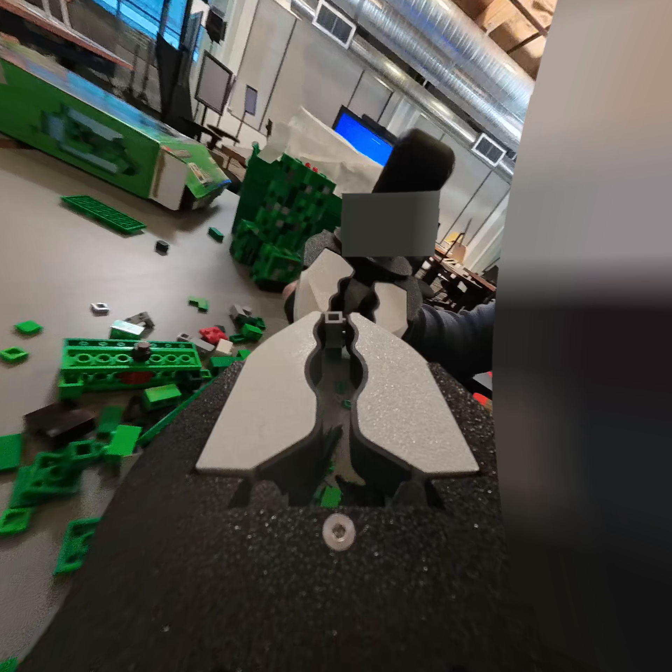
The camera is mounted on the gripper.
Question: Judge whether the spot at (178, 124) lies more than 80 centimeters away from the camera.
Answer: yes

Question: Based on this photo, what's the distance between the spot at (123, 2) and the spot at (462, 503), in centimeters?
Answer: about 682 centimeters

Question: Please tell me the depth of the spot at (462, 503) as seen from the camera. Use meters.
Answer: about 0.06 meters

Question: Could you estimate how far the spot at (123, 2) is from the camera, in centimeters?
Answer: about 396 centimeters

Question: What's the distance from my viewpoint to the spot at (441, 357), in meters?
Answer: about 0.39 meters

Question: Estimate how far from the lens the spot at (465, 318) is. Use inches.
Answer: about 16 inches

